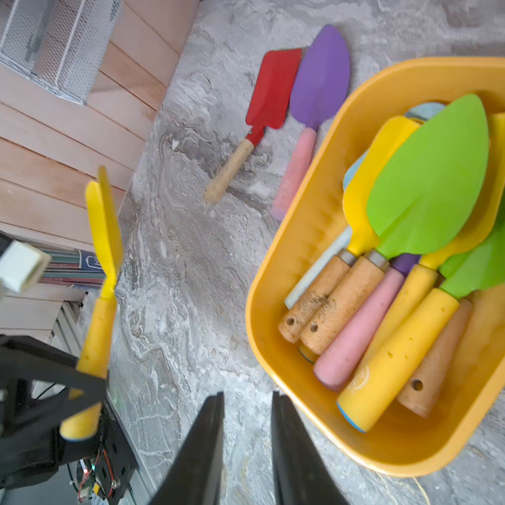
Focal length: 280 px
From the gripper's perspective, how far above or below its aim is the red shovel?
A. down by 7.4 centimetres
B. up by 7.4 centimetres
B

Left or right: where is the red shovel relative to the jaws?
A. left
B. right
B

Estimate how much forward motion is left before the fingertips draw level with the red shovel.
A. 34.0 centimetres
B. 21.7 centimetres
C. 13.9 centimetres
A

